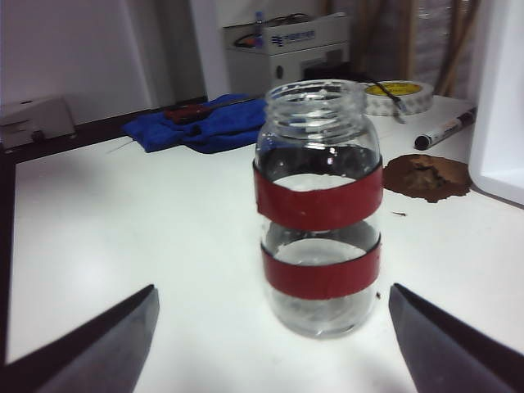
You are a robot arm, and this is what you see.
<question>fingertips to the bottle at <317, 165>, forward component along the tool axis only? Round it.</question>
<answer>approximately 7 centimetres</answer>
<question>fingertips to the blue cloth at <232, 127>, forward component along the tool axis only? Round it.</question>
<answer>approximately 39 centimetres</answer>
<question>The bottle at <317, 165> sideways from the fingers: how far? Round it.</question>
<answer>right: 3 centimetres</answer>
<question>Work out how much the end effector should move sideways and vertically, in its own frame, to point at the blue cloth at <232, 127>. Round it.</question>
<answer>left: 4 centimetres, down: 9 centimetres</answer>
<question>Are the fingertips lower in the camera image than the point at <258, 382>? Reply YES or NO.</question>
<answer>NO</answer>
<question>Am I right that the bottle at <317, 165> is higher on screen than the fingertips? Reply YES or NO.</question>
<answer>YES</answer>
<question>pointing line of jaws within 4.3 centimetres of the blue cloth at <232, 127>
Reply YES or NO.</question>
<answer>NO</answer>
